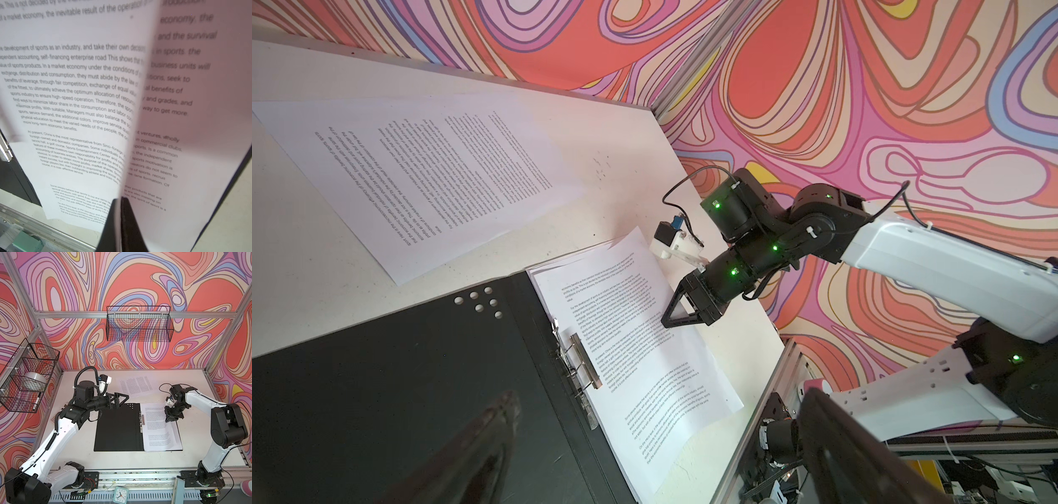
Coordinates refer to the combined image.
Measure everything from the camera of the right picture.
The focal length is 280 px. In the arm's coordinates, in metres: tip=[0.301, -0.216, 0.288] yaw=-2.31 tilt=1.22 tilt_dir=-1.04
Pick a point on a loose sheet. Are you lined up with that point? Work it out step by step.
Loose sheet: at (416, 174)
Where the gripper would land if it went straight down: (469, 454)
Error right in the picture ≈ -0.149 m
Error up in the picture ≈ 0.258 m
Picture right, in the arm's axes = (cos(yaw), sin(yaw)) = (cos(-2.31), sin(-2.31)) = (-0.674, -0.739)
Picture up, in the arm's axes = (-sin(yaw), cos(yaw)) = (0.739, -0.674)
Move = error right × picture right + error up × picture up = -0.149 × (-0.674, -0.739) + 0.258 × (0.739, -0.674) = (0.291, -0.064) m
New position = tip + move = (0.301, -0.216) + (0.291, -0.064) = (0.592, -0.280) m
Distance to move = √(0.291² + (-0.064)²) = 0.298 m
Lined up (within 0.02 m)? 0.298 ≥ 0.02, so no
